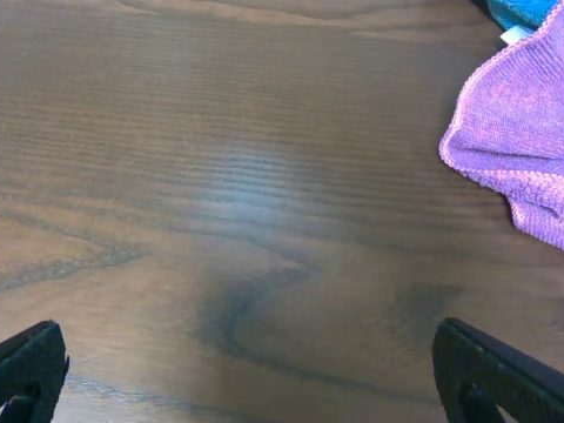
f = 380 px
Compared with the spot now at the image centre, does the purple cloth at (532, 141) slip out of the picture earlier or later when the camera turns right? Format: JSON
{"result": "later"}

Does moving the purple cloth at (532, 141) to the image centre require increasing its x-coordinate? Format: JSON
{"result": "no"}

